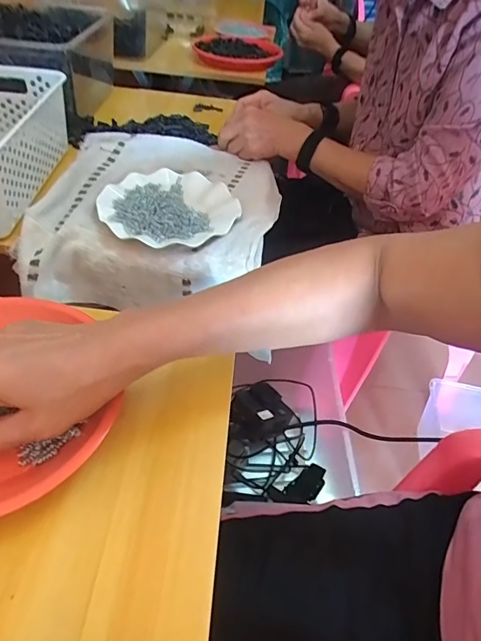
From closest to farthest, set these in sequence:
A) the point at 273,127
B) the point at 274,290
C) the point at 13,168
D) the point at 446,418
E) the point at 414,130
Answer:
1. the point at 274,290
2. the point at 13,168
3. the point at 414,130
4. the point at 273,127
5. the point at 446,418

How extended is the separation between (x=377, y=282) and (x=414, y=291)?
1.12 inches

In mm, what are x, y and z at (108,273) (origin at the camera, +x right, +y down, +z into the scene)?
(-166, -59, 543)

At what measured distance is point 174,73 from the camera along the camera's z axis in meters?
1.13

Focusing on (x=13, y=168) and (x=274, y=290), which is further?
(x=13, y=168)

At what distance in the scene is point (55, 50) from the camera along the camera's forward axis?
0.68 meters

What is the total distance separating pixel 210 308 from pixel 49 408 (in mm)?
123

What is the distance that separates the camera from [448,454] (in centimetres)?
43.3

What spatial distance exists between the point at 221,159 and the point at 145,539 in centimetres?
60.4

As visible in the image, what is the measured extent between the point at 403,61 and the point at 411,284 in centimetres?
49.2

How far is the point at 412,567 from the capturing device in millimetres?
400

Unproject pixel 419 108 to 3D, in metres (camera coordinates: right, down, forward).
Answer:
(0.248, -0.293, 0.599)

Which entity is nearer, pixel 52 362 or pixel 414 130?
pixel 52 362

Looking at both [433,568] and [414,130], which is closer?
[433,568]

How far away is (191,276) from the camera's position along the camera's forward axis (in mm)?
540

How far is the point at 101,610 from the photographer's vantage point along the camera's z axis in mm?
256

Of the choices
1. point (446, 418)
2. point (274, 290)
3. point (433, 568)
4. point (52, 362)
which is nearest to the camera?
point (52, 362)

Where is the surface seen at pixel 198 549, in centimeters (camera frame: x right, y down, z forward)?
(-2.8, 14.9, 28.2)

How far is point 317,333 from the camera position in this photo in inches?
13.93

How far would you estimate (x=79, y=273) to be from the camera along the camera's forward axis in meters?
0.54

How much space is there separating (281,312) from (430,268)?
0.11 metres

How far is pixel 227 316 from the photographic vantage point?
0.31m

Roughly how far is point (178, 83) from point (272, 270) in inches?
40.06
